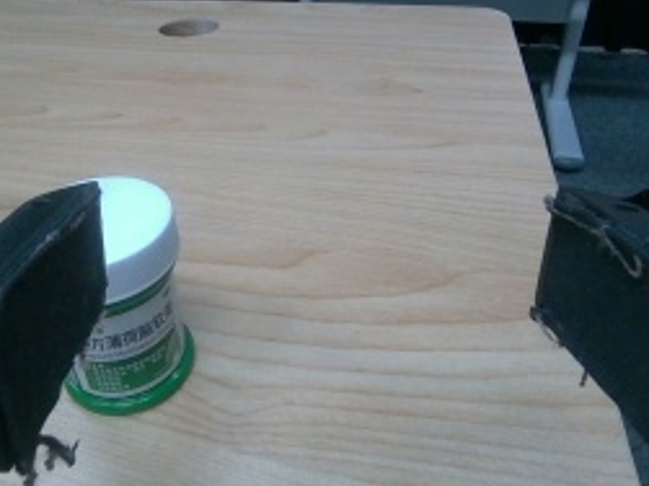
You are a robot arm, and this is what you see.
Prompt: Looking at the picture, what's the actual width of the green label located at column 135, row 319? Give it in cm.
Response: The green label located at column 135, row 319 has a width of 3.1 cm.

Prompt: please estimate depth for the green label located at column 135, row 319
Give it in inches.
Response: The green label located at column 135, row 319 sits 5.5 in from the camera.

